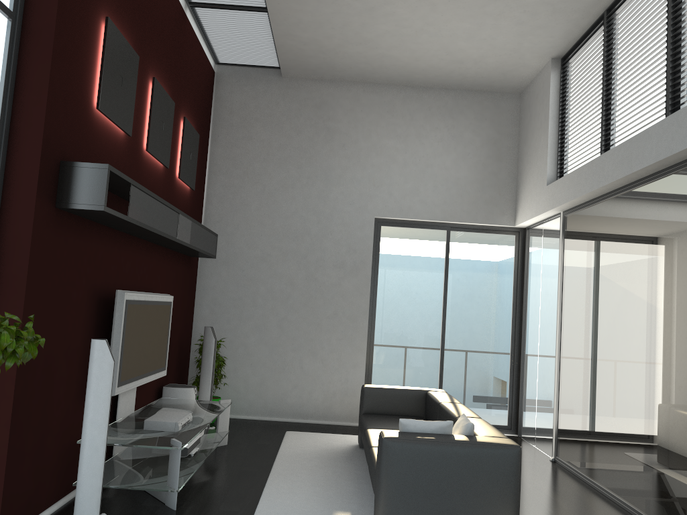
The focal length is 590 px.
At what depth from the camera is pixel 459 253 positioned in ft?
26.0

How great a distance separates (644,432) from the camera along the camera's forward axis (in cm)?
461

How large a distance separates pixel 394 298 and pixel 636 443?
144 inches

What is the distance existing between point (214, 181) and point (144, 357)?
10.8 ft

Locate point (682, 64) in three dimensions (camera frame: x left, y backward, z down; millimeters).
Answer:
(-2528, -4435, -1443)

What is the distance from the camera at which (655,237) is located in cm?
464

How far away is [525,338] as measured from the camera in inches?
299

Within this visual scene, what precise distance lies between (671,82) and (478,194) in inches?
137

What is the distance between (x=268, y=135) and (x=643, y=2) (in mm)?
4567

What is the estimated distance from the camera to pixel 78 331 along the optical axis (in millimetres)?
4213

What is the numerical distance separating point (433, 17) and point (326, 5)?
111 cm

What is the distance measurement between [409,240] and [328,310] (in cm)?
142

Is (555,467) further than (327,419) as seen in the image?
No

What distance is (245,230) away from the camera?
7.77 m

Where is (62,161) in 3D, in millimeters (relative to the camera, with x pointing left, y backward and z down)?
(1782, -3767, -609)

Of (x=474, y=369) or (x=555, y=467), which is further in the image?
(x=474, y=369)

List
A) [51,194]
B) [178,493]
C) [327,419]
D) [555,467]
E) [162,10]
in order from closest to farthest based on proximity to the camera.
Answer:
[51,194], [178,493], [162,10], [555,467], [327,419]

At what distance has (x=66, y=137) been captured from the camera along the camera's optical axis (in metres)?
3.83

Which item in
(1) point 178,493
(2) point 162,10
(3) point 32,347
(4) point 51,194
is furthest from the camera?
(2) point 162,10

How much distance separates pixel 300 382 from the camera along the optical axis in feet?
25.0

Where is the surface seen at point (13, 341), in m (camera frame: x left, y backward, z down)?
(1.05, -1.89, 0.27)

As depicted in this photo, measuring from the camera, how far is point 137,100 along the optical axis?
5.07 meters

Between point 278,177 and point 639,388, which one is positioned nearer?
point 639,388
